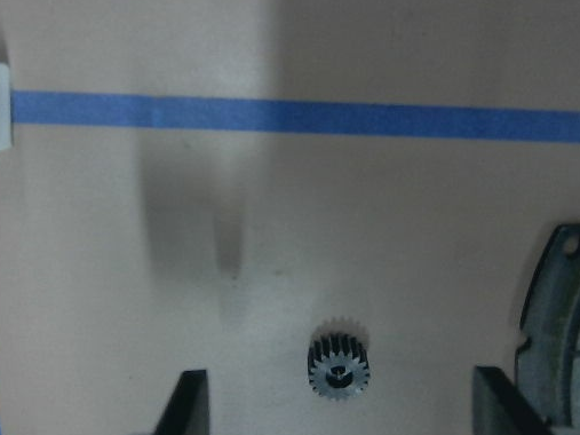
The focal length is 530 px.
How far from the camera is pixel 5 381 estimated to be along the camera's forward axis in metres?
0.201

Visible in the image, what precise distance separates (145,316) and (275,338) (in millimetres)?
47

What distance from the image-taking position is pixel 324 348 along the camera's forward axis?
0.624ft

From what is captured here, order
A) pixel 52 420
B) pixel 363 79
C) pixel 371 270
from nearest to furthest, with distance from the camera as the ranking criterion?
1. pixel 363 79
2. pixel 371 270
3. pixel 52 420

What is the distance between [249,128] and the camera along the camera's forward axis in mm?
165

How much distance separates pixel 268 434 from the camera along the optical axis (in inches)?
8.31

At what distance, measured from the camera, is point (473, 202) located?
6.88 inches

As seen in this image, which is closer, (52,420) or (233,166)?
(233,166)

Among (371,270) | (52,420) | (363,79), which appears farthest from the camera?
(52,420)

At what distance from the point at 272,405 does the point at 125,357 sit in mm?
58

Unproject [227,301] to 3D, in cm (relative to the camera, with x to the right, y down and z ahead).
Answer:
(-2.2, 3.0, 18.9)

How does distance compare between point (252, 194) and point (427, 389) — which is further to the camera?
point (427, 389)

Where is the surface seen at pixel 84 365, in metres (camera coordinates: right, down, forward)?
(-0.076, 0.054, 0.198)

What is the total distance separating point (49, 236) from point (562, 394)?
0.189 metres

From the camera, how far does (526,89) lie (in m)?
0.161

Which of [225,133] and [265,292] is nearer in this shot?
[225,133]

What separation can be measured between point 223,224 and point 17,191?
67 millimetres

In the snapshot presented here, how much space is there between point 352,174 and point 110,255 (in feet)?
0.283

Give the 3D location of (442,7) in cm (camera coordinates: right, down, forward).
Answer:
(4.4, -6.1, 15.2)

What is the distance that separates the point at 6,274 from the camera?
184 millimetres

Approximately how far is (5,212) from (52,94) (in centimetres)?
4.4

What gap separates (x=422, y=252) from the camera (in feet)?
0.596

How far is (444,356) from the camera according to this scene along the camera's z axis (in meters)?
0.198
